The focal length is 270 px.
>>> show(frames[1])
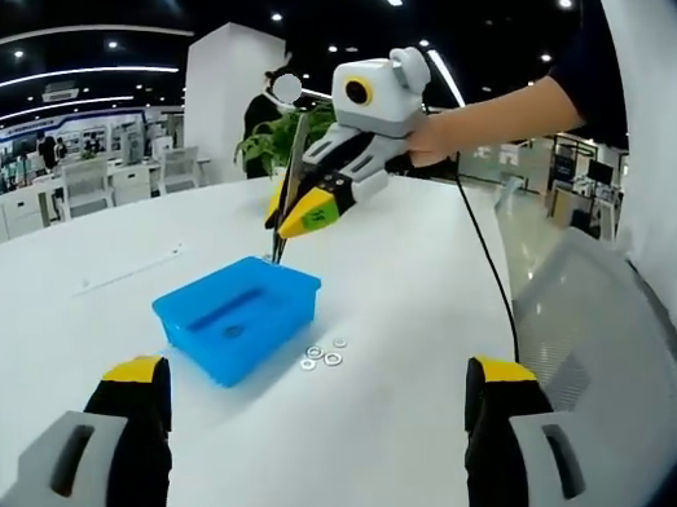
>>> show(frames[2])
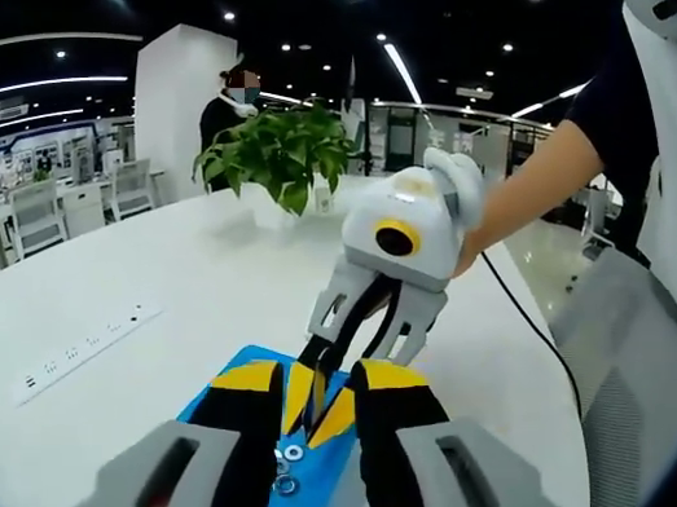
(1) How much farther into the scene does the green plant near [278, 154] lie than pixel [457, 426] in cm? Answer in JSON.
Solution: {"value_cm": 49.7}
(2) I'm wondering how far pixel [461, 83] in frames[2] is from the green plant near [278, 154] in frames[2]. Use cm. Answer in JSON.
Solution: {"value_cm": 560.0}
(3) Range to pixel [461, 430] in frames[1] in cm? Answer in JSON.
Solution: {"value_cm": 18.8}
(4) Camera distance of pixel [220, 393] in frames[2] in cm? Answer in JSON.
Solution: {"value_cm": 7.8}
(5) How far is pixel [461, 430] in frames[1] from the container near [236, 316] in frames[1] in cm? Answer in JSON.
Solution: {"value_cm": 28.4}
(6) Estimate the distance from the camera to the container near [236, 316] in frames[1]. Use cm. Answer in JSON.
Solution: {"value_cm": 32.0}
